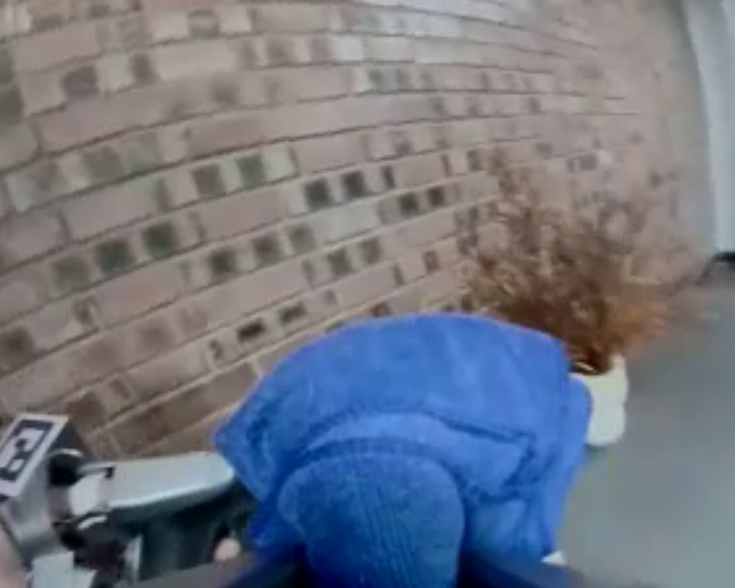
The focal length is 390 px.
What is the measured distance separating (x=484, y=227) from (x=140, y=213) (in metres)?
0.699

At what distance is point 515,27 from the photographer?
3.113 ft

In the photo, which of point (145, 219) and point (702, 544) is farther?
point (145, 219)

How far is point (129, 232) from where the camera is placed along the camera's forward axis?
50.0 cm

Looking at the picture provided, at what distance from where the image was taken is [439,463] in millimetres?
98

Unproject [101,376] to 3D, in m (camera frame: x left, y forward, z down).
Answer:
(0.368, 0.480, 0.104)

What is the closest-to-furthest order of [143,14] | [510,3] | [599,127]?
1. [143,14]
2. [510,3]
3. [599,127]

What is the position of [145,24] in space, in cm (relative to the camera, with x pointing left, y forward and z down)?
(31.5, 48.8, -39.7)

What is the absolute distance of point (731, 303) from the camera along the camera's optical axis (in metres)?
0.537

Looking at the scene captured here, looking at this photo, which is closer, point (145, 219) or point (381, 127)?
point (145, 219)

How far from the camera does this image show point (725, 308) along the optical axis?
1.727ft

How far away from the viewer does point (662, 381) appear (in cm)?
40.5

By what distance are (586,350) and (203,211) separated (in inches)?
20.40

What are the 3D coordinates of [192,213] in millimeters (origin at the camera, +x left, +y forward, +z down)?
(249, 548, -119)

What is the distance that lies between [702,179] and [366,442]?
313.6 centimetres

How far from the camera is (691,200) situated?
200.0cm

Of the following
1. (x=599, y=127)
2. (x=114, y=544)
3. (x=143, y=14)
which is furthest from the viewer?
(x=599, y=127)

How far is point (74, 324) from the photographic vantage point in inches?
18.12

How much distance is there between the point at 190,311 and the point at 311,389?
49.7 centimetres

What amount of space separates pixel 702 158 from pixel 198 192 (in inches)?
120.37

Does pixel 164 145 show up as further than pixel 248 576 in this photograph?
Yes

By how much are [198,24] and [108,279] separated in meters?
0.400

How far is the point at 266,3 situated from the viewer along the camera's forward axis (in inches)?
23.08
